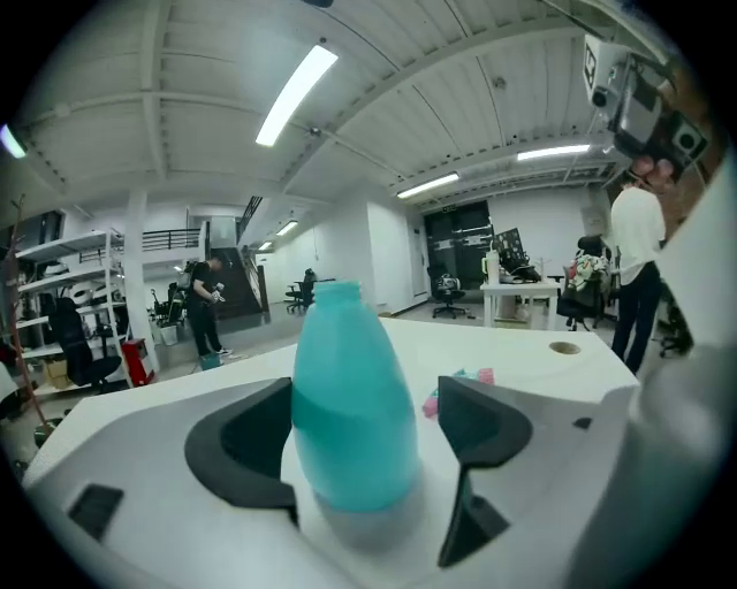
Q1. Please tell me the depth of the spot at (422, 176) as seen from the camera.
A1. Around 3.08 meters

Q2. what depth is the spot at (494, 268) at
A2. Around 1.23 meters

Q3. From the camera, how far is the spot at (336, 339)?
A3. Around 0.07 meters

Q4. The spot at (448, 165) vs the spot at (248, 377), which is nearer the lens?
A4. The spot at (248, 377)

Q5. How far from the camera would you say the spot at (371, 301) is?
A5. Around 3.48 meters

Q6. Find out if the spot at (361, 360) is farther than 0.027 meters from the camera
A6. Yes

